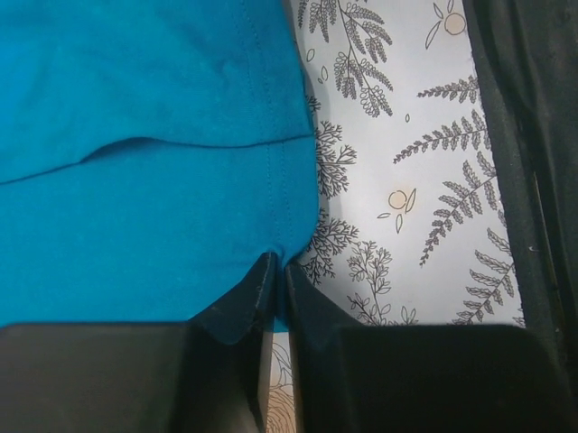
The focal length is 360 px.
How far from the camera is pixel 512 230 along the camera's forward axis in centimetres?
13.7

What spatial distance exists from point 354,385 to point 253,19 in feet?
0.505

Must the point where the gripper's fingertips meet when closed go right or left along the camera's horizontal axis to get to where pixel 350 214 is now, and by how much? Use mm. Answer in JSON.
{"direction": "right", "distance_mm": 30}

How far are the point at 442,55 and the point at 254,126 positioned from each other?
81 millimetres

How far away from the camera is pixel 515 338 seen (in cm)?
3.2

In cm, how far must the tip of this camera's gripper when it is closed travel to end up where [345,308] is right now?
3.4

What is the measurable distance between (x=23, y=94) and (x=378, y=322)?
0.654 ft

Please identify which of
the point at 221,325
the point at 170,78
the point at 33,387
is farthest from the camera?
the point at 170,78

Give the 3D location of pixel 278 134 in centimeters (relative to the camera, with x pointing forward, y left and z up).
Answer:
(14.7, 0.1, 3.5)

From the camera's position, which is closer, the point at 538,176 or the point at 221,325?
the point at 221,325

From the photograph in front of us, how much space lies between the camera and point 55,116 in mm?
168

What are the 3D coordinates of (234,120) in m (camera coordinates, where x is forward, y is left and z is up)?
(0.149, 0.020, 0.042)

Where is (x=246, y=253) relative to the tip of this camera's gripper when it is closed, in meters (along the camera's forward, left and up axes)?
(0.003, 0.014, 0.004)

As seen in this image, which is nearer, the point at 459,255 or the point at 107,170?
the point at 459,255

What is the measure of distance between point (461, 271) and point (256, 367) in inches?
3.98

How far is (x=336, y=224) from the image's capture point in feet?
0.491

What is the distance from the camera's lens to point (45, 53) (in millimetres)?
170

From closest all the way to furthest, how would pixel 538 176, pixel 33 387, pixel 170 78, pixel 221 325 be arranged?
pixel 33 387 → pixel 221 325 → pixel 538 176 → pixel 170 78

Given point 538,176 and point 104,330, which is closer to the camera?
point 104,330

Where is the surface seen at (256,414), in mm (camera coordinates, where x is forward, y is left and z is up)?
(78, 6, -43)

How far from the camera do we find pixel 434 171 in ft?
0.465

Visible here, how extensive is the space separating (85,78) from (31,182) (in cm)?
5.8

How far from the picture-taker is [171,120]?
15.4cm

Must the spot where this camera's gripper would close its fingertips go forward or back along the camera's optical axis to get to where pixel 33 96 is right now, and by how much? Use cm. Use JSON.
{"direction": "forward", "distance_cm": 2.2}

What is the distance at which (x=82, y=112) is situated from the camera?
0.536ft

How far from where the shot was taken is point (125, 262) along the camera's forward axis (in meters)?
0.163

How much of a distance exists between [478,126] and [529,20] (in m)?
0.044
